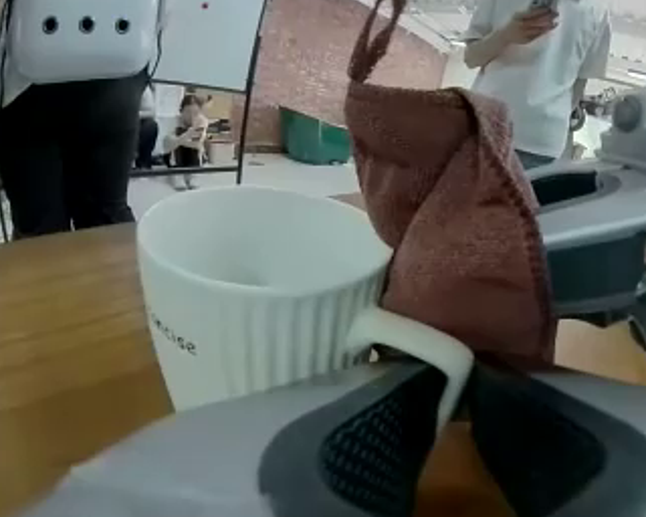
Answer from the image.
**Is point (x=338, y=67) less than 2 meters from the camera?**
No

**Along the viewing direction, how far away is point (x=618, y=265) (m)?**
Around 0.06 meters

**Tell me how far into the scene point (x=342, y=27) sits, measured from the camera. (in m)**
Around 3.68 meters

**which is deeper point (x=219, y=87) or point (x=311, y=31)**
Point (x=311, y=31)

